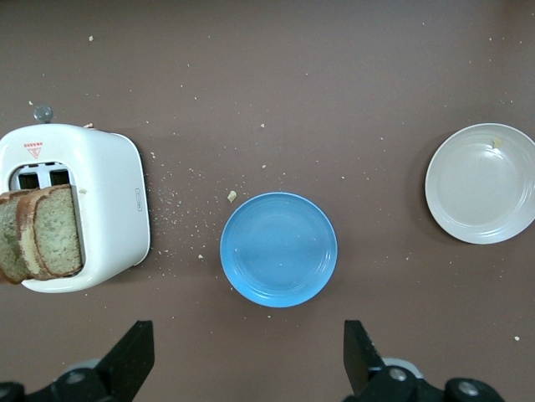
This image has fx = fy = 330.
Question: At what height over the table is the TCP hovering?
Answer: roughly 15.9 in

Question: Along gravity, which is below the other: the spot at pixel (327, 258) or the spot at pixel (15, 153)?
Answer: the spot at pixel (327, 258)

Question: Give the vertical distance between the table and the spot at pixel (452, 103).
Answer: roughly 0.0 in

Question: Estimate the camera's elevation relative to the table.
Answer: roughly 22.1 in

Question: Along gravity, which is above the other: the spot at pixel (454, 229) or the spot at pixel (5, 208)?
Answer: the spot at pixel (5, 208)

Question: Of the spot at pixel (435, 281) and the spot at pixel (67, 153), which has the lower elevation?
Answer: the spot at pixel (435, 281)

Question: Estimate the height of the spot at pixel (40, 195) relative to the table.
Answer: roughly 8.1 in

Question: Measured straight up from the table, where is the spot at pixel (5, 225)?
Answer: roughly 8.3 in

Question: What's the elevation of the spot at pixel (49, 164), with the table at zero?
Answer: roughly 6.2 in

